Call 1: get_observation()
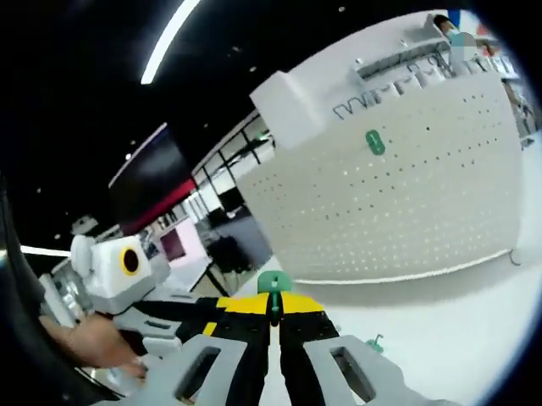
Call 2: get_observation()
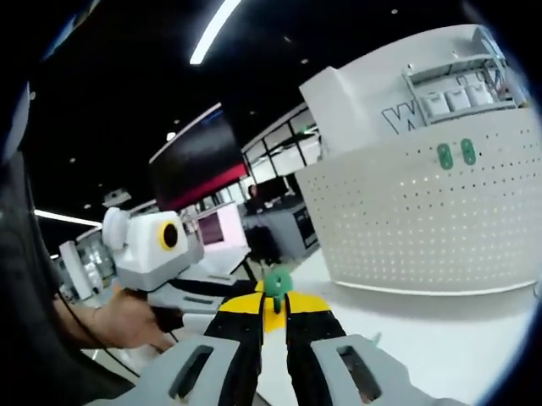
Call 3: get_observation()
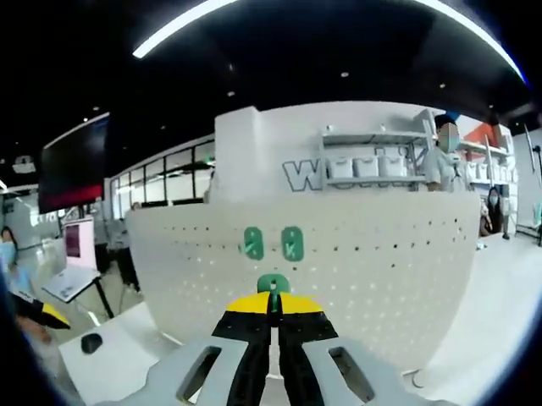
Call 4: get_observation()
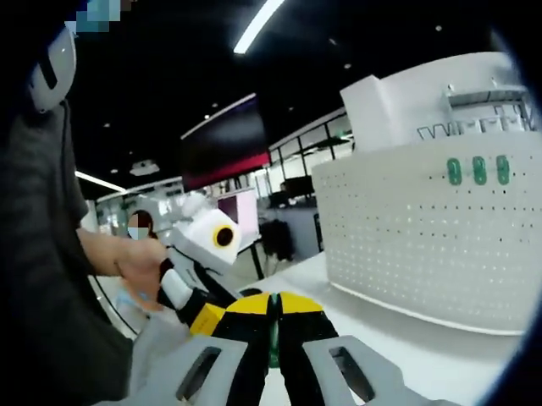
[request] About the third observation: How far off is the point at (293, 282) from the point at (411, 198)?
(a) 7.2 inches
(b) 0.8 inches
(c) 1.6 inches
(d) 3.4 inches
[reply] (a) 7.2 inches
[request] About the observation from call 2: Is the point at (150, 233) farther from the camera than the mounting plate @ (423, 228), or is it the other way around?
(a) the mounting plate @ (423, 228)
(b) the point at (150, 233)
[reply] (a) the mounting plate @ (423, 228)
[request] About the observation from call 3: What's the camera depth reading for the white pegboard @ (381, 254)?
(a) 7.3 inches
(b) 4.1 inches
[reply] (a) 7.3 inches
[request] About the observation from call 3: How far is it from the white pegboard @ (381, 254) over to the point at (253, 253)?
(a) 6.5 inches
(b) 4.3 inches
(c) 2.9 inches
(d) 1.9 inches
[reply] (a) 6.5 inches
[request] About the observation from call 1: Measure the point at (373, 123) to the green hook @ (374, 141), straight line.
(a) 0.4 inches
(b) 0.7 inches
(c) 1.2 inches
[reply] (c) 1.2 inches
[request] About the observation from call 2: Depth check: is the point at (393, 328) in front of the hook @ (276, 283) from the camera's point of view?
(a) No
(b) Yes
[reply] (a) No
